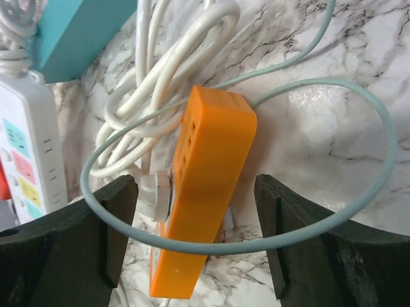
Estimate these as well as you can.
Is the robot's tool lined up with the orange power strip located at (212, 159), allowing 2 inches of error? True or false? True.
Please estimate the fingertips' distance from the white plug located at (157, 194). I estimate 1.2 inches.
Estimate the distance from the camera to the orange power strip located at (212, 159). Its depth is about 5.5 inches.
